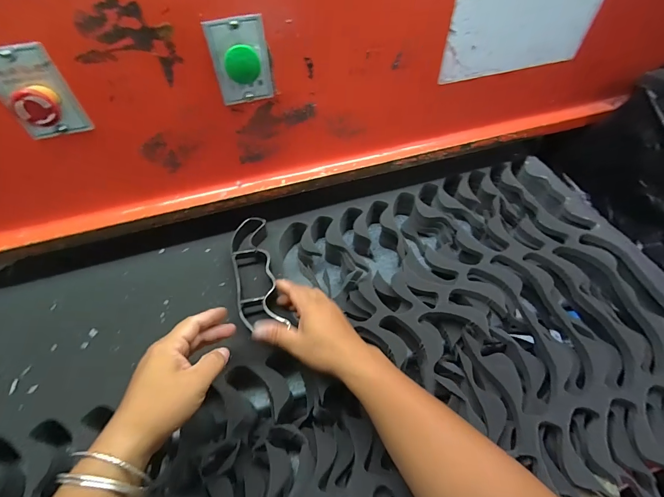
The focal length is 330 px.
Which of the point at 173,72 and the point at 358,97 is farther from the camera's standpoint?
the point at 358,97

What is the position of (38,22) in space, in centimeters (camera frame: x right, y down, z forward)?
(-27.1, -20.9, 30.2)

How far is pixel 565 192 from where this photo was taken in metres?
0.58

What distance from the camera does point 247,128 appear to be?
0.44 meters

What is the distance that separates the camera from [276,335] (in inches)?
15.04

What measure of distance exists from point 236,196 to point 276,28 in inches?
8.87

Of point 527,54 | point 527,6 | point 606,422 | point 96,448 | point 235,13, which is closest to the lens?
point 96,448

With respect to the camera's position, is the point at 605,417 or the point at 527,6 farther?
the point at 527,6

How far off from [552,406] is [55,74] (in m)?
0.67

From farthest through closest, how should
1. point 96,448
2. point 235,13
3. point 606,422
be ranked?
point 606,422
point 235,13
point 96,448

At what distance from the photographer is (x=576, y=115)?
59.5cm

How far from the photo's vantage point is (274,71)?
0.40 metres

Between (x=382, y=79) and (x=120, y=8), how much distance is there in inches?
11.96

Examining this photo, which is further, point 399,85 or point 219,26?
point 399,85

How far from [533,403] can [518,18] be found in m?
0.51

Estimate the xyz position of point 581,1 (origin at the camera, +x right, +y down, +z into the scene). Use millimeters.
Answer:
(346, -343, 454)

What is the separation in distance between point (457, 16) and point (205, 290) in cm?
50.2

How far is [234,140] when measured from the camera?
45.3 centimetres

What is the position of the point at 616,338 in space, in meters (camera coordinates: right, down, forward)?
(0.384, 0.122, 0.442)

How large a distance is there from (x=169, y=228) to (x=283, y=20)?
410mm

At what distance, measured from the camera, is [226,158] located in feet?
1.56

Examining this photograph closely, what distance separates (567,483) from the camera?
14.23 inches

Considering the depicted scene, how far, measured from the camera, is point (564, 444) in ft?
1.23
